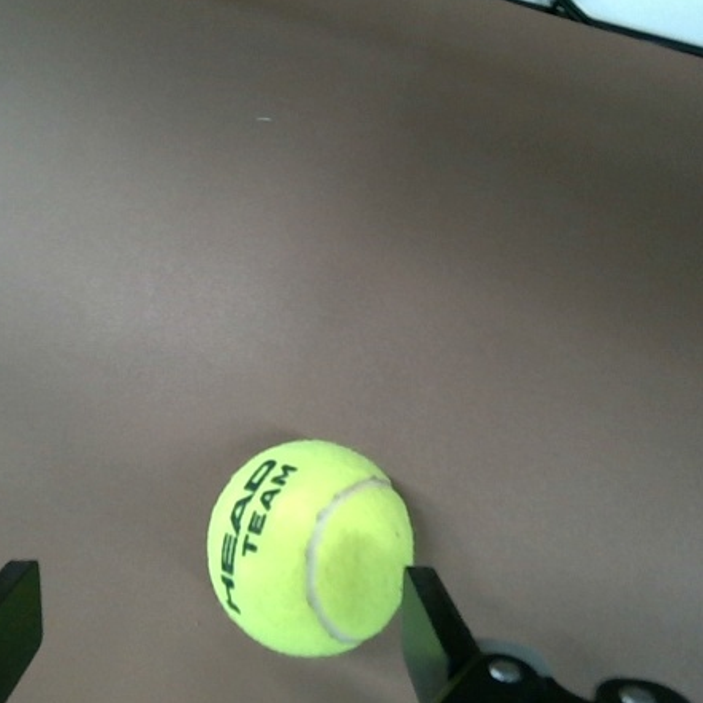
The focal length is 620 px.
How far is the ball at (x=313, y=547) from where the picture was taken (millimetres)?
about 184 millimetres
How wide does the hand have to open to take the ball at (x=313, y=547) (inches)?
about 2.7 inches
